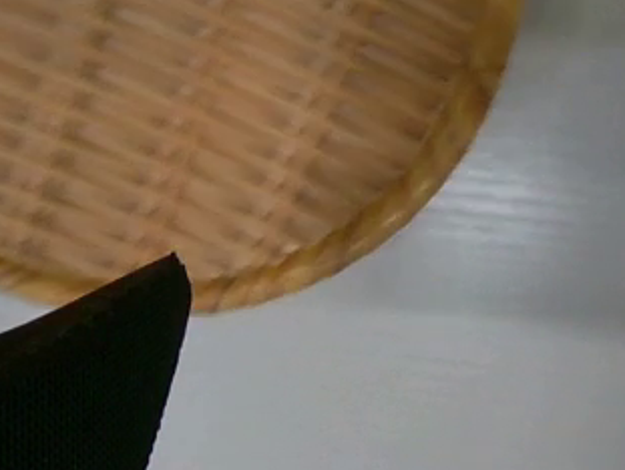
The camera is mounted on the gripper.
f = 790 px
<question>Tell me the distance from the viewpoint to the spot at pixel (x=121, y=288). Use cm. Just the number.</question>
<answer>13</answer>
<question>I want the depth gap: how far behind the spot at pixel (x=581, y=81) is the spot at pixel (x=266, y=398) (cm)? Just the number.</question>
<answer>6</answer>
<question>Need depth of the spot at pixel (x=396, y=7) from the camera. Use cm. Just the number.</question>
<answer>16</answer>
